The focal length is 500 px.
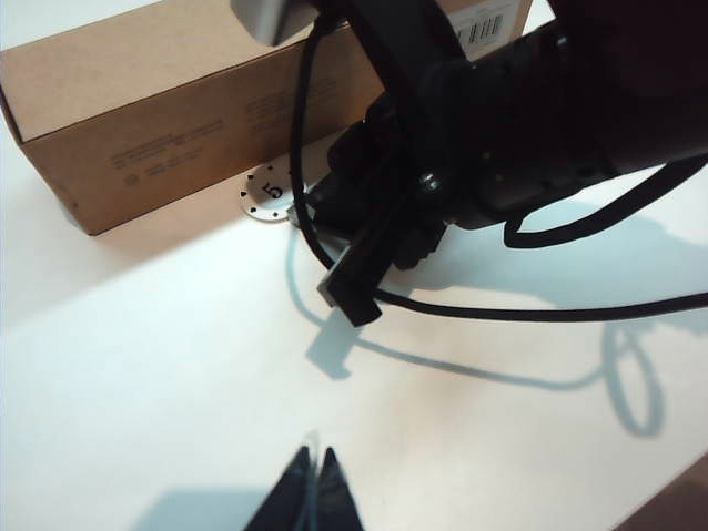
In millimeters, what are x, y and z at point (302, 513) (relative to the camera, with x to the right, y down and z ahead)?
(-8, 41, 84)

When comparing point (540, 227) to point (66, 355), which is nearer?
point (66, 355)

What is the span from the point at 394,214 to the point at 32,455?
18.0cm

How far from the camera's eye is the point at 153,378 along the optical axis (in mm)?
229

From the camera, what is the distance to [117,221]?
0.265m

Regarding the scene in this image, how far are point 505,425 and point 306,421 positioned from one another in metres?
0.087

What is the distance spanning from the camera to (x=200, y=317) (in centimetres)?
24.3

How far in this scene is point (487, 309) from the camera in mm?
245

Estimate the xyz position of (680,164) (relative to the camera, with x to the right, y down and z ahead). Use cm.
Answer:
(9.7, -3.0, 14.9)

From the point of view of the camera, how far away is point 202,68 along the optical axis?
0.232 meters

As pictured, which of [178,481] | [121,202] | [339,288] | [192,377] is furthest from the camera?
[121,202]

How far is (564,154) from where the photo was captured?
155 mm

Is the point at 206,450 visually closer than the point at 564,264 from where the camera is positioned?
Yes

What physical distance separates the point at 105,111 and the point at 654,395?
10.74 inches

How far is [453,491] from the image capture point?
8.16 inches

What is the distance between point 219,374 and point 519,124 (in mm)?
164

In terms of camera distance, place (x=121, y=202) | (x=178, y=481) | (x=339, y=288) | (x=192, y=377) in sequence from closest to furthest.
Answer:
(x=339, y=288), (x=178, y=481), (x=192, y=377), (x=121, y=202)

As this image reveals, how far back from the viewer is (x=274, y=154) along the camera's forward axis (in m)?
0.291

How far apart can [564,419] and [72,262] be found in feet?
0.810

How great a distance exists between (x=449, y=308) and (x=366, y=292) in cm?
9.4

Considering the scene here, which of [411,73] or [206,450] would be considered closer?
[411,73]

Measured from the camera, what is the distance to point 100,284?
9.89 inches

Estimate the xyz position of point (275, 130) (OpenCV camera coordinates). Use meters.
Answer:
(-0.043, -0.074, 0.276)
